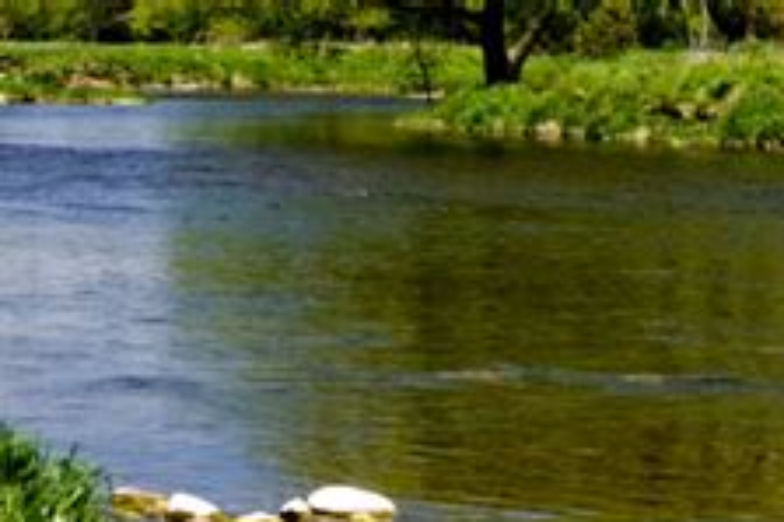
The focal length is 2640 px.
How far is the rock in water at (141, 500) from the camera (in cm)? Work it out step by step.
Opposite edges: (109, 497), (165, 506)
Actual size ≈ 36.4 cm
Apparent size = √((165 - 109)² + (506 - 497)²) = 57 px
Depth = focal length × actual size / apparent size = 2640 × 36.4 / 57 = 1685.9 cm
